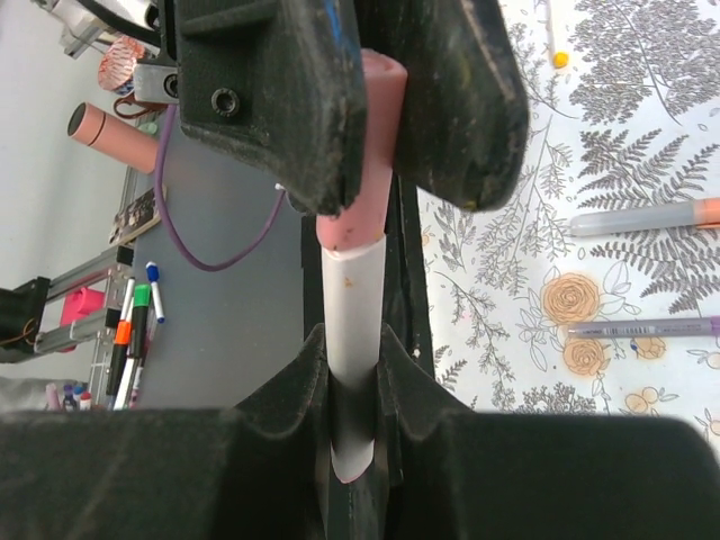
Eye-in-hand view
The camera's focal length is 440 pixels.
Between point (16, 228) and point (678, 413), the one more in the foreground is point (678, 413).
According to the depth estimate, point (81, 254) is 84.0 in from the camera.
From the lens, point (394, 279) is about 16.6 in away.
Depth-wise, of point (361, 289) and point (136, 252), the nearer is point (361, 289).
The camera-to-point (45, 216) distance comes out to 80.1 in.
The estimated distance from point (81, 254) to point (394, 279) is 86.9 in.
